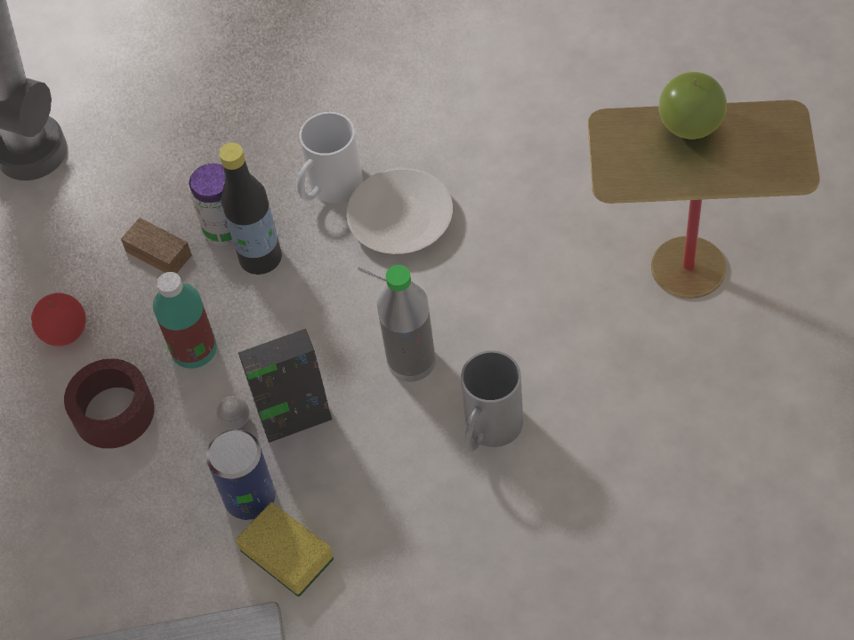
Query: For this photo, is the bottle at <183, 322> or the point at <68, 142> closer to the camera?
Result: The nearer one is the bottle at <183, 322>.
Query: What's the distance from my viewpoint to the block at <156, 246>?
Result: 2.19 m from the camera.
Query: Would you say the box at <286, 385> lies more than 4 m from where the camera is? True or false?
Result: False
